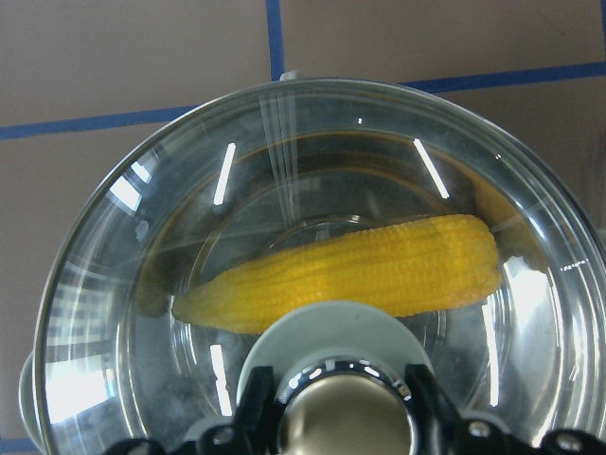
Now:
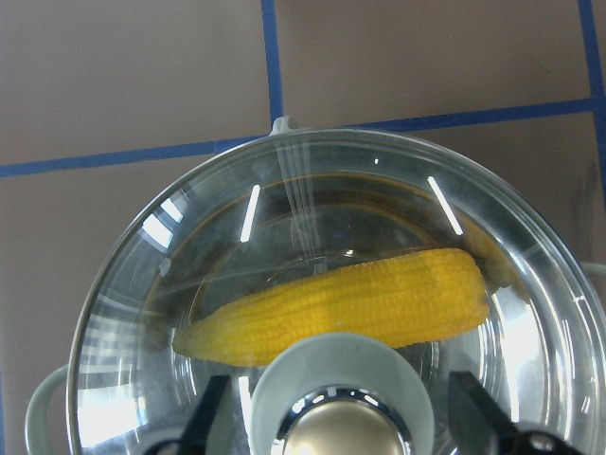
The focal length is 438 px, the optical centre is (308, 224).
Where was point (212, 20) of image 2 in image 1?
out of view
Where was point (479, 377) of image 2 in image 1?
[486, 345]
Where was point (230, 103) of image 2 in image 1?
[229, 63]
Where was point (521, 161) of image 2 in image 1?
[532, 127]
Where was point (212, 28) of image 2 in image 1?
out of view
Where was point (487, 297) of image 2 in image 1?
[499, 265]
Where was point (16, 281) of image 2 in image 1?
[7, 249]
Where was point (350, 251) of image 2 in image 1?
[356, 217]
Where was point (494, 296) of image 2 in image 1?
[505, 265]
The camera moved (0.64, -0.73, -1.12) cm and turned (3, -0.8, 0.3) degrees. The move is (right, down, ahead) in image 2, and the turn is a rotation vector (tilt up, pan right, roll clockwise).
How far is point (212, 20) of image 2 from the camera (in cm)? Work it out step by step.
Same point in image 1: out of view, so can't triangulate
Depth ~ 34.5 cm
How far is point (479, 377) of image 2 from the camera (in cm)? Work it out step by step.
Same point in image 1: (486, 345)
Lens distortion: small
Corrected for the turn = (486, 345) rotated by (-3, 0.8, -0.3) degrees = (497, 370)
Shift in x = 497 - 479 = 18 px
Pixels from centre = 497 - 308 = 189 px
Depth = (focal length * move right - pixels from centre * move ahead) / shift = (438 * 0.64 - 189 * (-1.12)) / 18 = (280.32 - (-211.68)) / 18 = 492 / 18 = 27.3 cm
